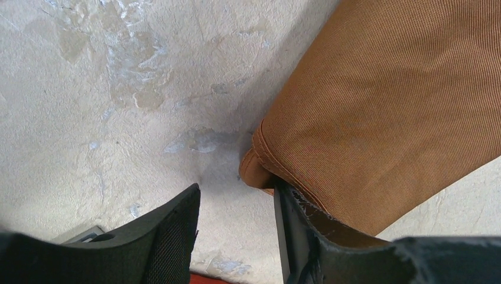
The horizontal offset in the image from the tool tip to the cloth seen at (380,127) is 6 centimetres to the right.
The cloth seen at (380,127) lies at roughly 11 centimetres from the camera.
